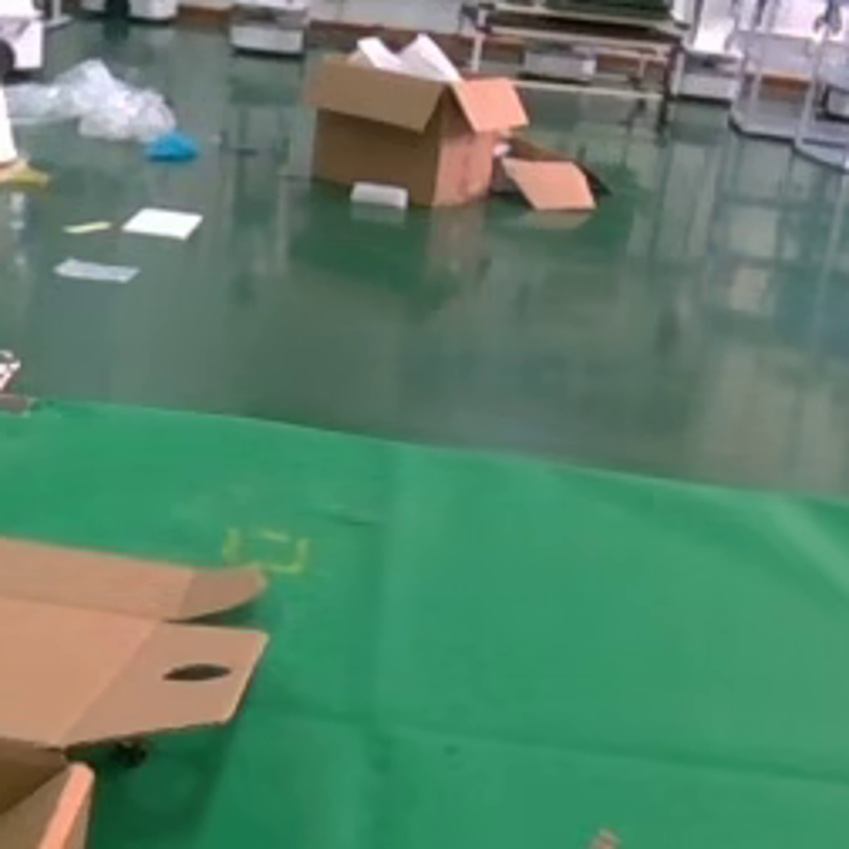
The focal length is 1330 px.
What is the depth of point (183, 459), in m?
0.708
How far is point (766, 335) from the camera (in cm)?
344.8
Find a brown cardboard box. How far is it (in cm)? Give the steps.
Position in the image: (402, 133)
Endpoints: (320, 123), (493, 147)
Size in the image = √((493 − 320)² + (147 − 123)²) = 175 px
True size ≈ 55.8 cm
Depth = focal length × true size / size in the image = 1330 × 55.8 / 175 = 424.1 cm
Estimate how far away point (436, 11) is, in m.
5.873
